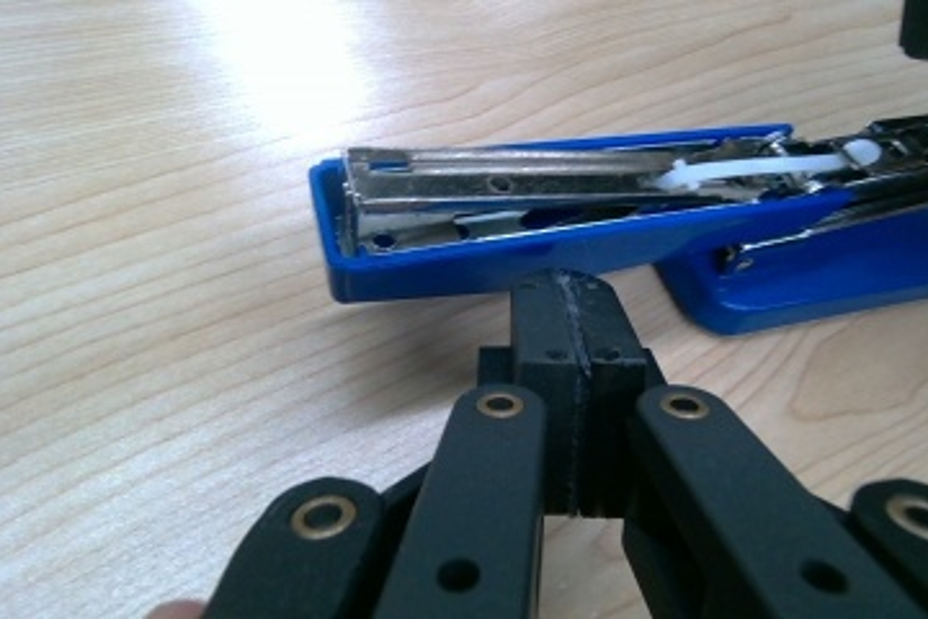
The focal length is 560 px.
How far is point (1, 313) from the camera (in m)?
0.112
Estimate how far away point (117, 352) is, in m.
0.111
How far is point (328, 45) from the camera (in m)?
0.177
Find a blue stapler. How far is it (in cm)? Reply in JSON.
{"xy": [790, 228], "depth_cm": 12.8}
